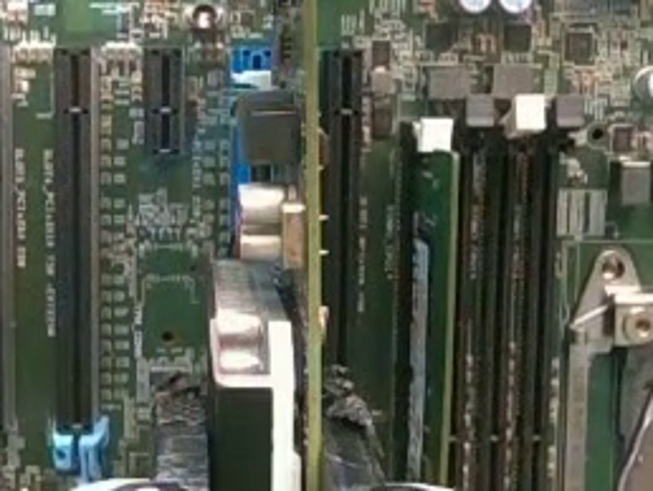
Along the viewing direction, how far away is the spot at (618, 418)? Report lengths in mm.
259

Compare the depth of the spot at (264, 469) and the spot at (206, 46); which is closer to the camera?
spot at (264, 469)

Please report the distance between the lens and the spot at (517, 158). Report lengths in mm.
237

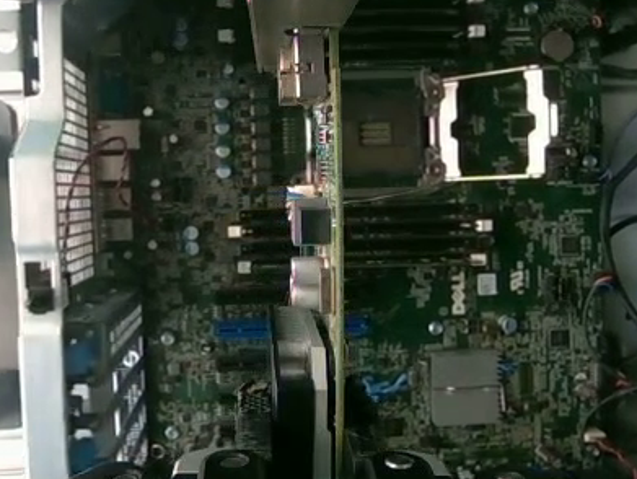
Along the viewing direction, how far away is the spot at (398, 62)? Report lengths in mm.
390

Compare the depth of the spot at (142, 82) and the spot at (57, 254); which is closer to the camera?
spot at (57, 254)

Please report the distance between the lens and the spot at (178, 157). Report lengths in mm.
382

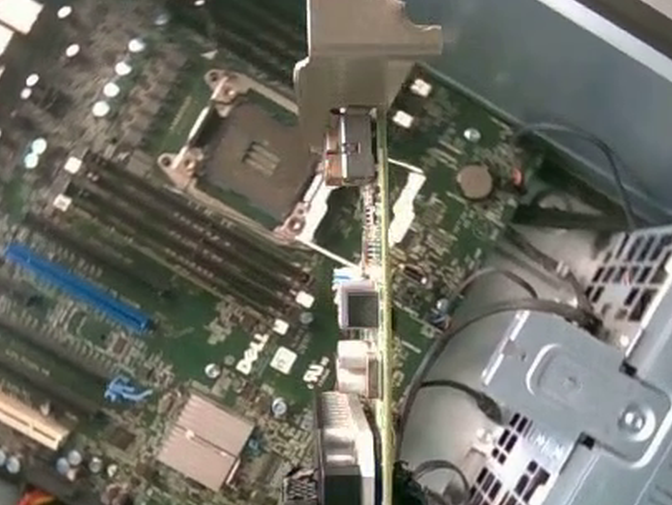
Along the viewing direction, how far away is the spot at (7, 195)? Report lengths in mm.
376

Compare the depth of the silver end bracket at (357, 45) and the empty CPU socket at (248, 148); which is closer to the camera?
silver end bracket

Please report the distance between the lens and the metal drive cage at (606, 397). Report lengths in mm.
308

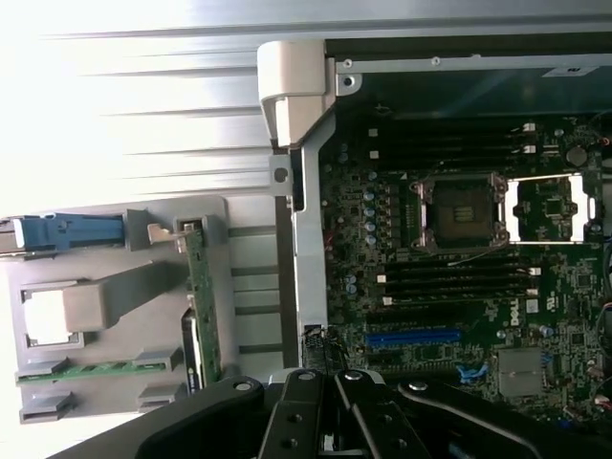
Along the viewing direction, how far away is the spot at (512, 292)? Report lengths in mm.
360

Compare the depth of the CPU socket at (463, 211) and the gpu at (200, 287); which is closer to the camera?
gpu

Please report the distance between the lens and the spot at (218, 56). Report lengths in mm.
368

